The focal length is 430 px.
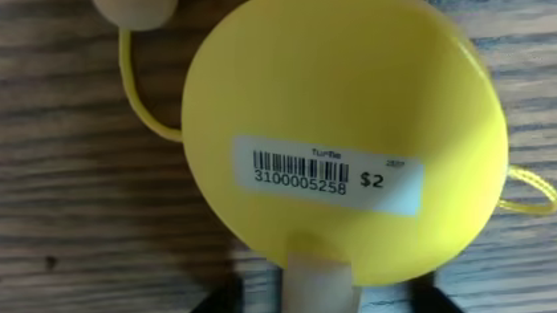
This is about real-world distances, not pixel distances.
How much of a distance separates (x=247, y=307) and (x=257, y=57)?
63mm

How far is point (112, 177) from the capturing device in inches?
3.52

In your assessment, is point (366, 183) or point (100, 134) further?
point (100, 134)

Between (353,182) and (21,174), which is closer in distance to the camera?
(353,182)

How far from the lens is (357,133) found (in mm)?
62

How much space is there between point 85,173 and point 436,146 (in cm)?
6.7

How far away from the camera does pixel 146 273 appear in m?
0.099

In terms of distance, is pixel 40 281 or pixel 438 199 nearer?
pixel 438 199

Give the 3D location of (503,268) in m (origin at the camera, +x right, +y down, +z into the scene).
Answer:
(0.050, 0.025, 0.090)

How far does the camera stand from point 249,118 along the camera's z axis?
2.61 inches

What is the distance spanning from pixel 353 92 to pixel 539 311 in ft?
0.251

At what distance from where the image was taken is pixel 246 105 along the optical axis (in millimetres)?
66

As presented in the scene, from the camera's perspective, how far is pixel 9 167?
0.298 ft

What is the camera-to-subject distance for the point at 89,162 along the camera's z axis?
3.48 inches

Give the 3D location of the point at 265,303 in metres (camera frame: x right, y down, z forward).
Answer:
(-0.003, 0.034, 0.100)

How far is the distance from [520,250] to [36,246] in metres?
0.104

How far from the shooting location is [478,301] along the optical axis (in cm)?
9.5

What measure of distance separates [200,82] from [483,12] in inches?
1.88

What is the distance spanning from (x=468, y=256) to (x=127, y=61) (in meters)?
0.078

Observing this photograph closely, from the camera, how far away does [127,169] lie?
0.088 metres

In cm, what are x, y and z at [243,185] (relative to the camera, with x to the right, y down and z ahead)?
(-0.5, 0.5, 7.2)
